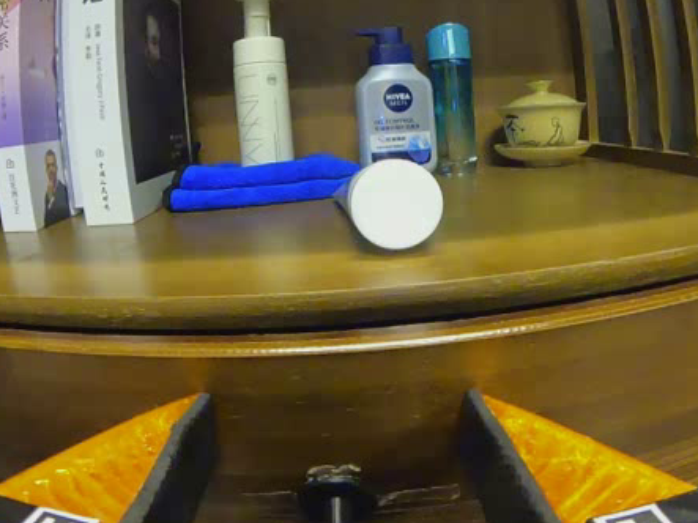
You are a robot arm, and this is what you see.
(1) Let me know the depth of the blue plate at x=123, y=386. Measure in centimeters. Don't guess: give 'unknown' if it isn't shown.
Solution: unknown
(2) is there a blue-capped pump bottle here
(Y/N)
Solution: Y.
(3) Can you see a lidded teacup? (Y/N)
Solution: Y.
(4) Out of the white cylinder at x=393, y=204 and the spot at x=519, y=440, which is closer in? Don't guess: give 'unknown' if it isn't shown.
Solution: The spot at x=519, y=440.
(5) Where in the image do you see the counter, and how far from the camera (in centimeters)? Don't guess: give 'unknown' if it isn't shown.
Solution: x=586, y=244, 18.7 centimetres
